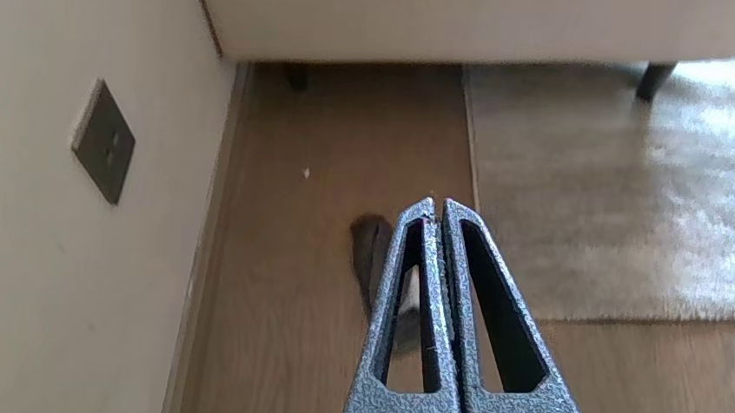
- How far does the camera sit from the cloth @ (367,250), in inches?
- The camera is 33.6 inches from the cloth @ (367,250).
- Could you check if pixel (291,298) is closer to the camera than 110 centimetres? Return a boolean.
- True
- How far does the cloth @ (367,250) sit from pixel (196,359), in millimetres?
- roughly 285 millimetres
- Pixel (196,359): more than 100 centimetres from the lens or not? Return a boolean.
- False
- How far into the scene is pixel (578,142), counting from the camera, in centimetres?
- The camera is 99.4 centimetres from pixel (578,142).
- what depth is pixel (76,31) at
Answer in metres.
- I'd estimate 0.500 metres.
